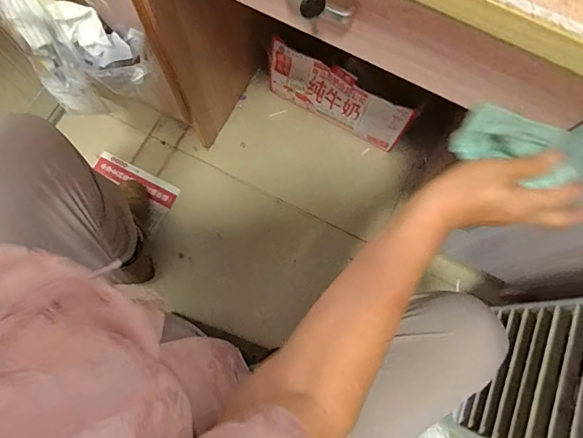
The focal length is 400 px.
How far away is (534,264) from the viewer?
0.63 m

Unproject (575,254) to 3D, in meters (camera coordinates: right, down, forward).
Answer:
(0.390, 0.049, 0.550)

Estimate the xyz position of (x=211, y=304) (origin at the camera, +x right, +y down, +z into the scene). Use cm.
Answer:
(-17.5, 18.9, 88.3)

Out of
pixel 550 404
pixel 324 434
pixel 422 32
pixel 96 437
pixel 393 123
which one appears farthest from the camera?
pixel 393 123

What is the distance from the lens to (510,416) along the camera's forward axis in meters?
0.55

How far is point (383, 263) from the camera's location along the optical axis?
0.35m

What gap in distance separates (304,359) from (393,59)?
287 mm

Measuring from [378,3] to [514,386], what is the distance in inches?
21.27

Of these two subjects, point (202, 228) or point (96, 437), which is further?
point (202, 228)

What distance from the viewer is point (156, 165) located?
3.157 feet

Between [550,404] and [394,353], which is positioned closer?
[394,353]

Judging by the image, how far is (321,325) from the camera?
34.3 centimetres

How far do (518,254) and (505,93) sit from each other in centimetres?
36.7

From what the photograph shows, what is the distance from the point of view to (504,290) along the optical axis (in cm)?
89.9

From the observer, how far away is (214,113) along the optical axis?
37.48 inches

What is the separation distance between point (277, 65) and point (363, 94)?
0.706ft

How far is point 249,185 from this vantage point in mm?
966

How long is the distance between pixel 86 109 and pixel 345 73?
49.3 centimetres

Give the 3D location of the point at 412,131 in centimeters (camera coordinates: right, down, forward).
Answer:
(30.5, -21.9, 100.6)

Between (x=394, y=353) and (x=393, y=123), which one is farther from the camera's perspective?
(x=393, y=123)

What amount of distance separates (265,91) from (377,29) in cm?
68.2

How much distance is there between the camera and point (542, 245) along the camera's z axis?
1.889ft

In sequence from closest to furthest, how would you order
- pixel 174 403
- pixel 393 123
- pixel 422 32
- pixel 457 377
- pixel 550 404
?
pixel 174 403 < pixel 422 32 < pixel 457 377 < pixel 550 404 < pixel 393 123
